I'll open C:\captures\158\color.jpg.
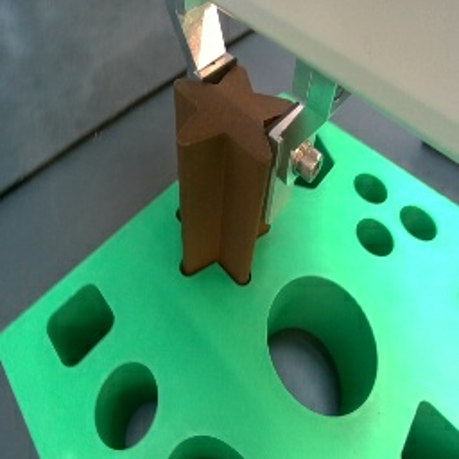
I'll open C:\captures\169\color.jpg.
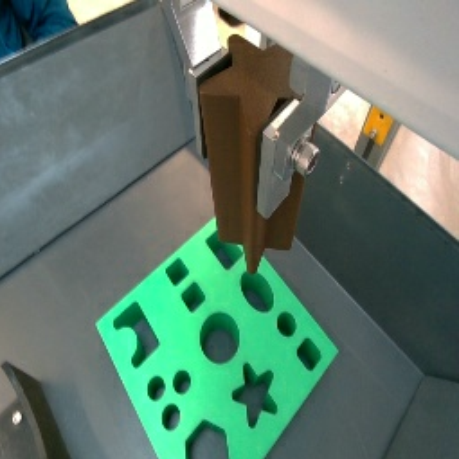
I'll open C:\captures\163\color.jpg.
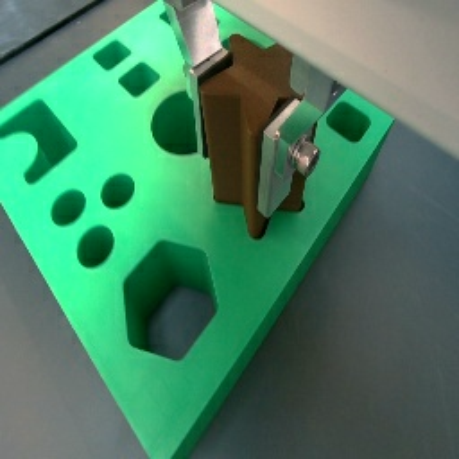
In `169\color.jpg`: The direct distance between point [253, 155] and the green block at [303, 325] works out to 30 centimetres.
